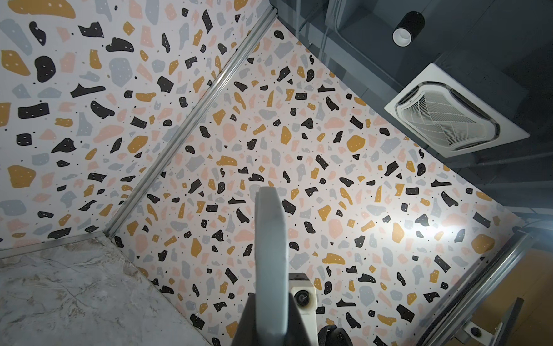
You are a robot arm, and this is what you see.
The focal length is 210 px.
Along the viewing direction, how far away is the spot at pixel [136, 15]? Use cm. Somewhere near 42.8 centimeters.
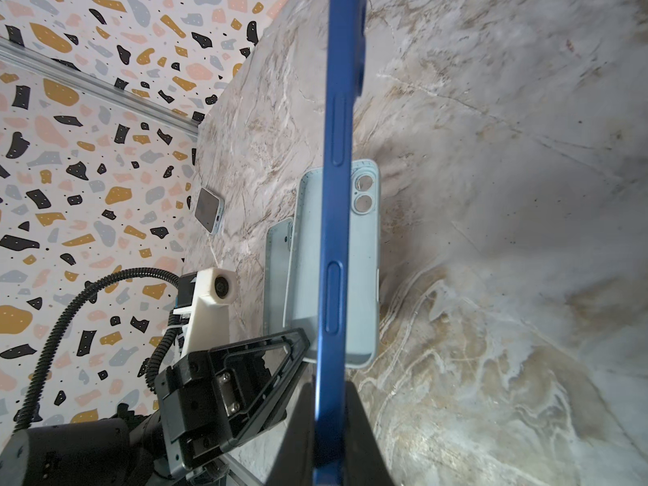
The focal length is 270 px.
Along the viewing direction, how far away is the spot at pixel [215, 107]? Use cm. Somewhere near 72.3 centimeters.
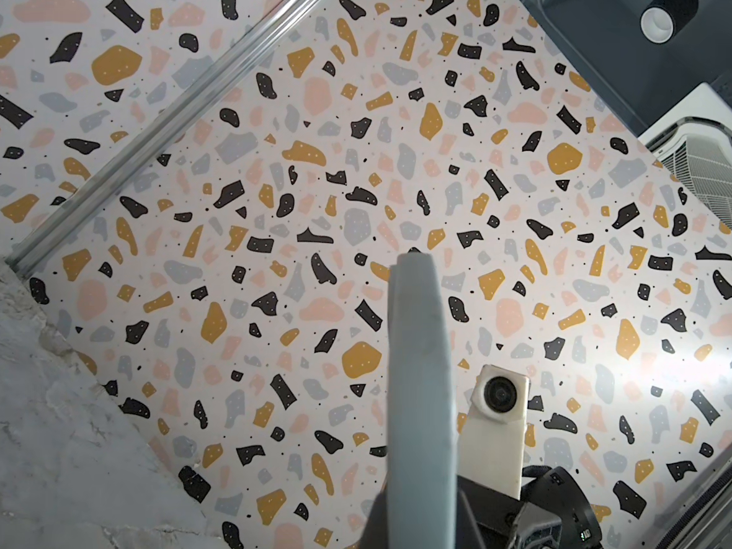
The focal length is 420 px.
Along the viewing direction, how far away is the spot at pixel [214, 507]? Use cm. Somewhere near 70.2 centimeters.
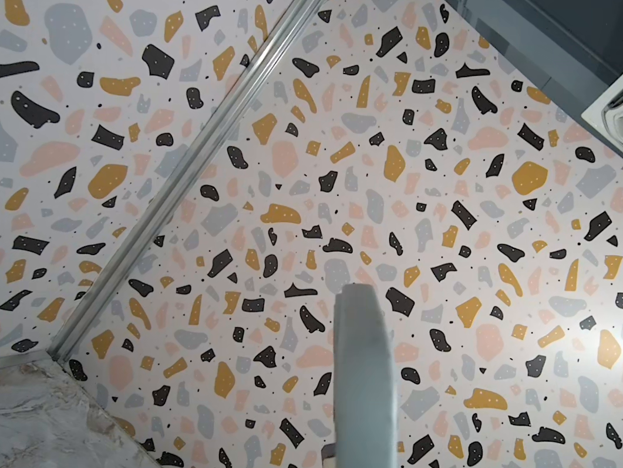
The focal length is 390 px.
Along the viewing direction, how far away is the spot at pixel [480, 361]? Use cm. Somewhere near 67.6 centimeters.
